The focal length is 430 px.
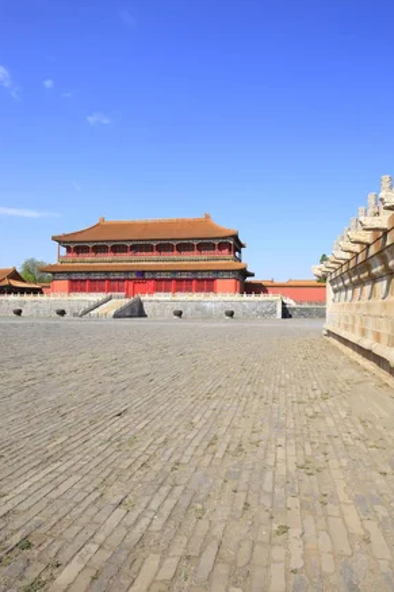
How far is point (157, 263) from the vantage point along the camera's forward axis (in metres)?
46.5

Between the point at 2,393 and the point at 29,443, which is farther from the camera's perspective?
the point at 2,393

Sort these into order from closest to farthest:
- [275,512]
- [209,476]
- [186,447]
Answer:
[275,512] < [209,476] < [186,447]

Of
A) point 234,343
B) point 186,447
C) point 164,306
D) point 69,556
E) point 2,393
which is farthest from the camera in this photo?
point 164,306

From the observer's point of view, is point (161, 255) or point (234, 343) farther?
point (161, 255)

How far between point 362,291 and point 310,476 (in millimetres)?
9404

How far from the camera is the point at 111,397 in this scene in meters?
6.82

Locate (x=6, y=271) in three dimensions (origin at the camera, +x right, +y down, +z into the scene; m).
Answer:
(-22.41, -2.87, 51.93)

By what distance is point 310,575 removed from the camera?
2.40 metres

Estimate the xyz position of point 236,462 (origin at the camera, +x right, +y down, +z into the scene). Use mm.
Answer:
(379, 1590, 4099)

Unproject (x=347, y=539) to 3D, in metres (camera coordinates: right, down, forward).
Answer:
(0.97, 1.57, 2.74)

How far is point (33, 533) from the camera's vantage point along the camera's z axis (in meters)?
2.87

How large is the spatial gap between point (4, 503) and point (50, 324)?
25.1m

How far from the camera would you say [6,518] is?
3.05 meters

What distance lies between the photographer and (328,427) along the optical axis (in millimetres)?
5203

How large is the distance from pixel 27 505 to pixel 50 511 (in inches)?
8.3

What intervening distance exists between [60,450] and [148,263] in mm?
42758

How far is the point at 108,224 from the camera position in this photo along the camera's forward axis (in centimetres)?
5414

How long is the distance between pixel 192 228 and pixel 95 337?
33378mm

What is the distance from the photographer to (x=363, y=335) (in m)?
11.1

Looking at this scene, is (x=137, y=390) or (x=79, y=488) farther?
(x=137, y=390)

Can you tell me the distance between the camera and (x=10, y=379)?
8166mm

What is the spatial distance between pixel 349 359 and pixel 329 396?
17.3 feet
